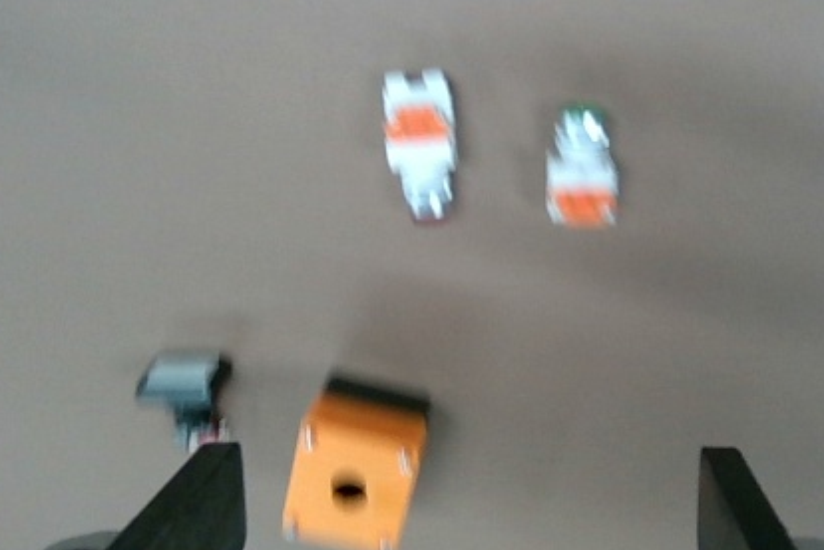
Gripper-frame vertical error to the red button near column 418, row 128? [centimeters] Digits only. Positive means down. -7.7
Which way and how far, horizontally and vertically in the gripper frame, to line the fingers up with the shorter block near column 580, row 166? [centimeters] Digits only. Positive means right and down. (4.4, -5.6)
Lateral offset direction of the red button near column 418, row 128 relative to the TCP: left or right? left
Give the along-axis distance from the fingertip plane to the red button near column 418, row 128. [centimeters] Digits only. 27.8
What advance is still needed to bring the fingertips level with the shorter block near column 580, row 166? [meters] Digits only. 0.279
